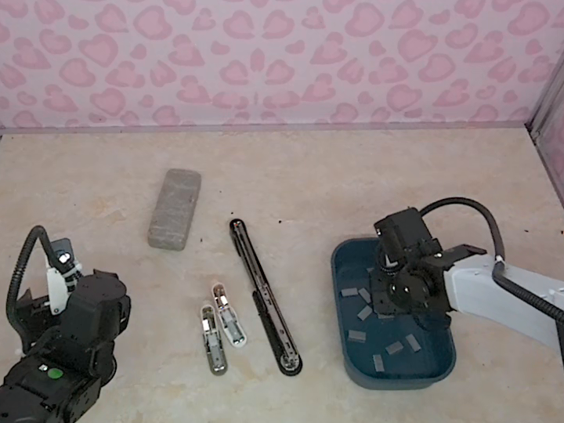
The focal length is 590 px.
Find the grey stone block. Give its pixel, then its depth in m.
(172, 218), 1.051 m
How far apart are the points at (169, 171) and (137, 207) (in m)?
0.09
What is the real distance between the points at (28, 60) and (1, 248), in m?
0.36
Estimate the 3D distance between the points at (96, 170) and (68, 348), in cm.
58.0
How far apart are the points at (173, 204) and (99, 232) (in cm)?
14.6
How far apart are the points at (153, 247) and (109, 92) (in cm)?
35.3
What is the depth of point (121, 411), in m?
0.87
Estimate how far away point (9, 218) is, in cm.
109.8
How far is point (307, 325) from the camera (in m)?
0.95
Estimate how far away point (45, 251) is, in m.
0.67
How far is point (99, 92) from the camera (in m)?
1.20
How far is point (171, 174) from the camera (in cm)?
112.8
